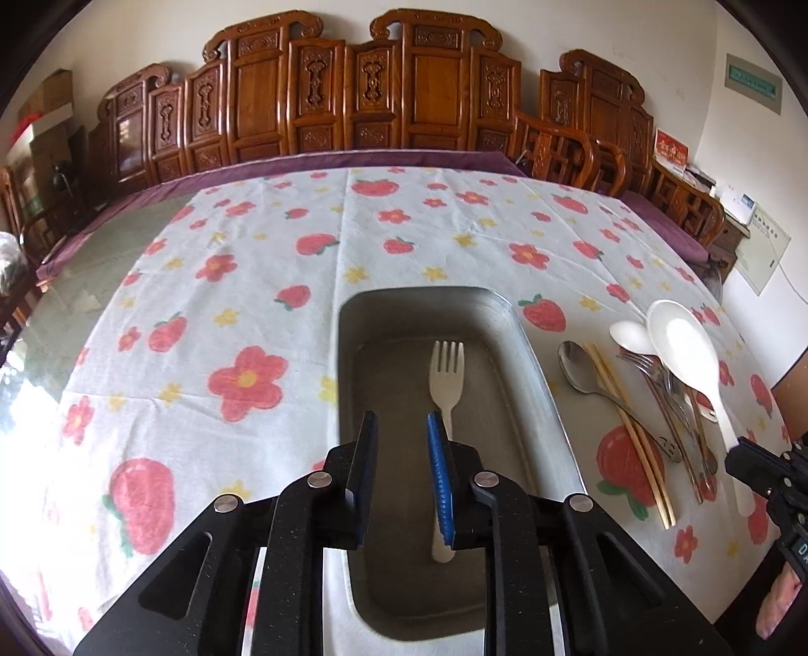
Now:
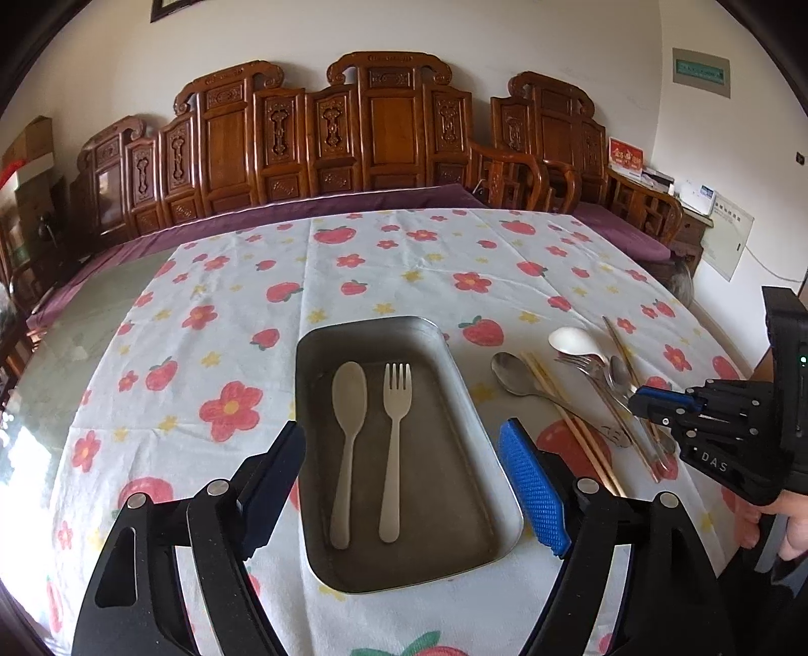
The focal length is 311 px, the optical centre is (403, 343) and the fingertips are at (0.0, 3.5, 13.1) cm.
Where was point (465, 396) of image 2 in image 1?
[542, 389]
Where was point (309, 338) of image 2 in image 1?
[355, 302]
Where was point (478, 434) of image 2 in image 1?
[555, 438]
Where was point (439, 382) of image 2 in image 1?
[501, 368]
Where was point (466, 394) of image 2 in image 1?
[544, 387]
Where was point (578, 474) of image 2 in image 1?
[635, 488]
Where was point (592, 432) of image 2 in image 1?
[650, 442]
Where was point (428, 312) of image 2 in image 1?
[486, 284]
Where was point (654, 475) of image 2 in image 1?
[698, 495]
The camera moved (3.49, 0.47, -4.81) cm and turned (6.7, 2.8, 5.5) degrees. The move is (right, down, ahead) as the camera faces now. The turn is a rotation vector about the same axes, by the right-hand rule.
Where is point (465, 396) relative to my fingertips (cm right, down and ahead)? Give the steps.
In image 1: (542, 389)
Lens distortion: too large to triangulate
Estimated depth ≈ 21.5 cm
Right of the camera = (x − centre x) × depth ÷ focal length = (465 − 403) × 21.5 ÷ 311 = 4.3 cm
Down from the camera = (y − centre y) × depth ÷ focal length = (396 − 343) × 21.5 ÷ 311 = 3.7 cm
From the fingertips = (right, down, depth) − fingertips = (4.3, 3.7, 21.5) − (0.0, 3.5, 13.1) = (4.3, 0.2, 8.4) cm
Is that point where the fingertips would close? no
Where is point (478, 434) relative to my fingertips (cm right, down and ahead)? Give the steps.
In image 1: (555, 438)
Lens distortion: too large to triangulate
Estimated depth ≈ 19.8 cm
Right of the camera ≈ 5.1 cm
Down from the camera ≈ 6.1 cm
From the fingertips = (right, down, depth) − fingertips = (5.1, 6.1, 19.8) − (0.0, 3.5, 13.1) = (5.1, 2.6, 6.7) cm
Is that point where the fingertips would close? no
